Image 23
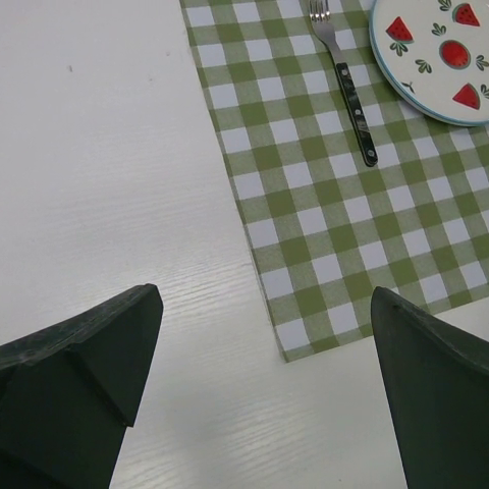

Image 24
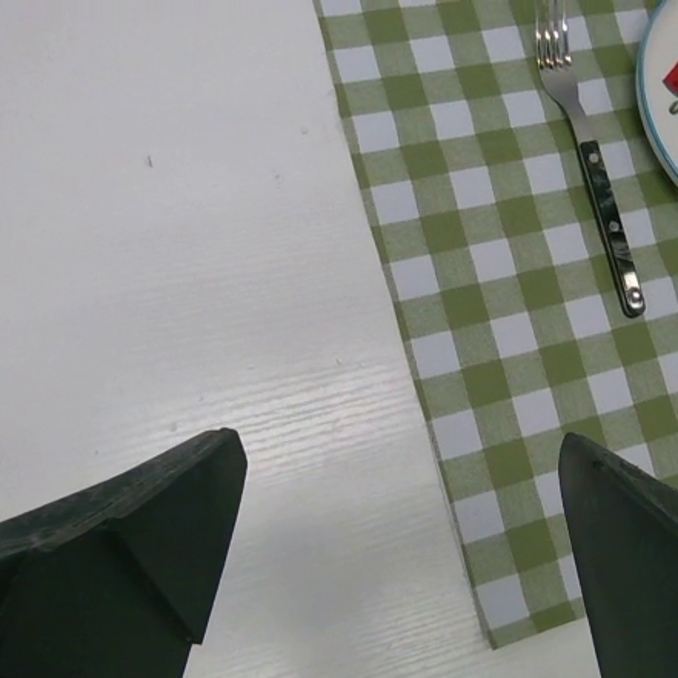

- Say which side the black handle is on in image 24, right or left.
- right
